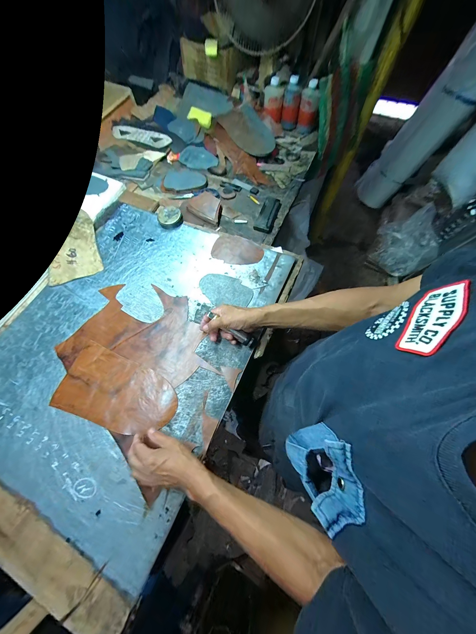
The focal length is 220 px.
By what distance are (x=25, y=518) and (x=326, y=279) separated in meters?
1.923

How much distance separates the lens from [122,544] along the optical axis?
1.297 ft

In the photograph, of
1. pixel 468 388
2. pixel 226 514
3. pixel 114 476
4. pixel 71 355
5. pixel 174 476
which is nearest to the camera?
pixel 468 388

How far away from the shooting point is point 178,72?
0.977 m

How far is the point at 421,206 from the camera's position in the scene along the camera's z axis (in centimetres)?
141.1

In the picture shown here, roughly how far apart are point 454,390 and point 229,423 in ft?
3.974

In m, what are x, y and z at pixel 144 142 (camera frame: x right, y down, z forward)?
(-0.389, -0.725, 0.906)

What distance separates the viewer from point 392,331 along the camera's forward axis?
0.241m

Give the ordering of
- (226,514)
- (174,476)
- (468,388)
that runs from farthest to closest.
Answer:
(174,476)
(226,514)
(468,388)

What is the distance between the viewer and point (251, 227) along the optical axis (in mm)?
715

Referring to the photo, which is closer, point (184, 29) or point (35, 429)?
point (35, 429)

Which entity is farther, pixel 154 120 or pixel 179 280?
pixel 154 120

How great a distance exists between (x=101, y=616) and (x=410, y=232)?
194.6cm

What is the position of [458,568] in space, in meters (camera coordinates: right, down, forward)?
(0.121, 0.137, 0.119)

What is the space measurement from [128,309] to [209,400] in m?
0.327

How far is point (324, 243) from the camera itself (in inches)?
67.49

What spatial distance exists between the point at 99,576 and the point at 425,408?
0.579 m

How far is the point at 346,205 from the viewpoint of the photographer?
1.462 m

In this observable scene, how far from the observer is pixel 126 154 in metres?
0.880

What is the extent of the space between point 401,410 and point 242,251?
0.540 metres

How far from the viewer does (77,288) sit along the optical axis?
627 mm

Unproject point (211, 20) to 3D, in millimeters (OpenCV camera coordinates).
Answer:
(-115, -1297, 952)

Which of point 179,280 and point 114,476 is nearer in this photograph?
point 114,476
